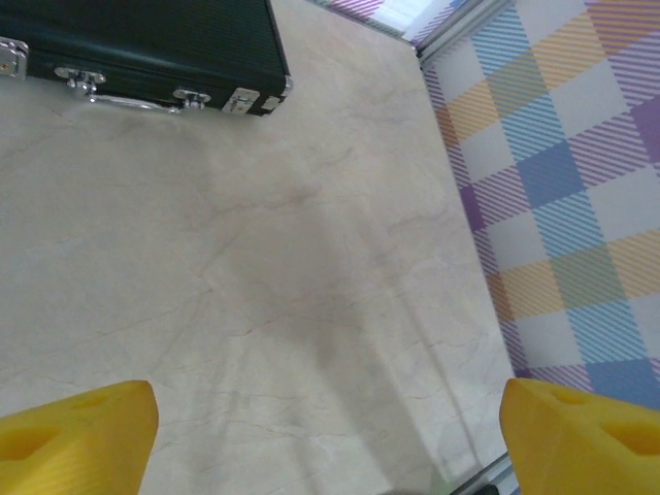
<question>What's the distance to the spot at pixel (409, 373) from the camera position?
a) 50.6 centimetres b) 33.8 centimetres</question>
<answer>a</answer>
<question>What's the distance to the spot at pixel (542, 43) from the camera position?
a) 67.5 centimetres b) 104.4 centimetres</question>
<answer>a</answer>
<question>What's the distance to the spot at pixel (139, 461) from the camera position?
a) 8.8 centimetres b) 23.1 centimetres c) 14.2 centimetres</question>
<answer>a</answer>
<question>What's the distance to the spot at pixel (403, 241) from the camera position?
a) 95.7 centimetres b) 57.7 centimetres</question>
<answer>b</answer>
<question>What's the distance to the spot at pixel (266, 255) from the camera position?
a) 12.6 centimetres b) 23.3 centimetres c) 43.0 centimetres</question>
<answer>c</answer>
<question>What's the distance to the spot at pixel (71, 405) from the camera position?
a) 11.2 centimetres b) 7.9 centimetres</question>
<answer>b</answer>
